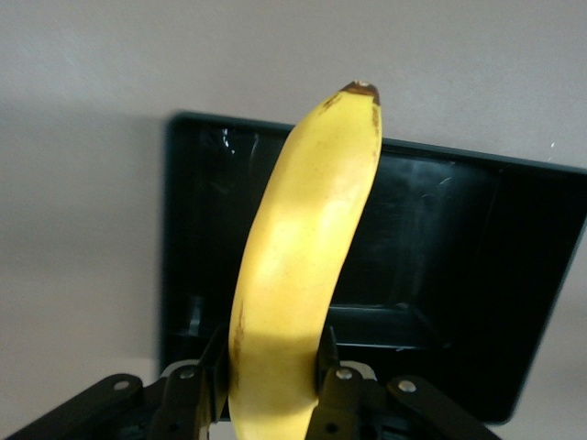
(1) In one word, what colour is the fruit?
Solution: Yellow
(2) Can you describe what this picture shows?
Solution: A robot gripper is holding a banana above a dark, empty tray on a pale surface.
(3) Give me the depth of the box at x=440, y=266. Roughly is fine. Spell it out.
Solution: three hundred eighty-four millimetres
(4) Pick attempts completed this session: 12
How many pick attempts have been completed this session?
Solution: 12 pick attempts
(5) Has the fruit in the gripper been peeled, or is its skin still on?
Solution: It is unpeeled, with its skin still on.
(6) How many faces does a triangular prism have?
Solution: A triangular prism has five faces.
